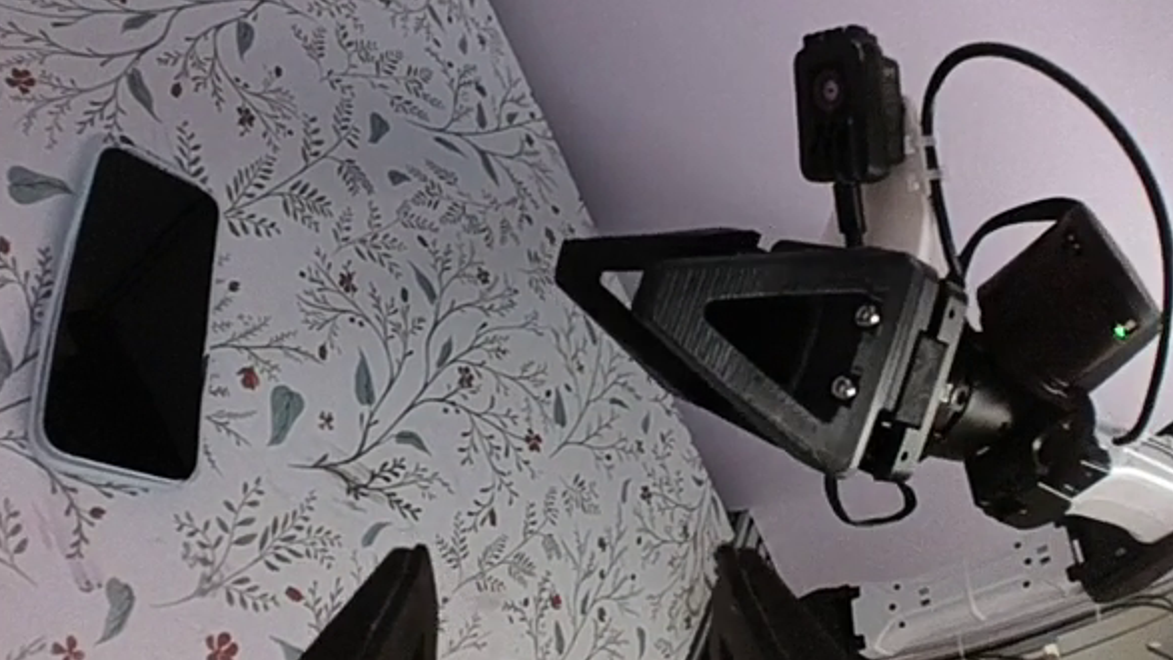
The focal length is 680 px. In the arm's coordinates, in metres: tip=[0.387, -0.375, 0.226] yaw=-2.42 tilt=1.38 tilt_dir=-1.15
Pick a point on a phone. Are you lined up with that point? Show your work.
Phone: pixel (122, 375)
Spot straight below the gripper: (85, 608)
Gap right in the image ≈ -0.021 m, ignoring height (the point only appears right of the landing spot because of the viewpoint)
Gap up in the image ≈ 0.090 m
Image right, in the arm's axes = (cos(yaw), sin(yaw)) = (cos(-2.42), sin(-2.42)) = (-0.751, -0.661)
Image up, in the arm's axes = (-sin(yaw), cos(yaw)) = (0.661, -0.751)
Move = gap right * image right + gap up * image up = -0.021 * (-0.751, -0.661) + 0.090 * (0.661, -0.751) = (0.075, -0.054) m
Goal = tip + move = (0.387, -0.375) + (0.075, -0.054) = (0.462, -0.429) m
Distance to move = sqrt(0.075^2 + (-0.054)^2) = 0.092 m
Lined up (within 0.02 m)? 0.092 >= 0.02, so no
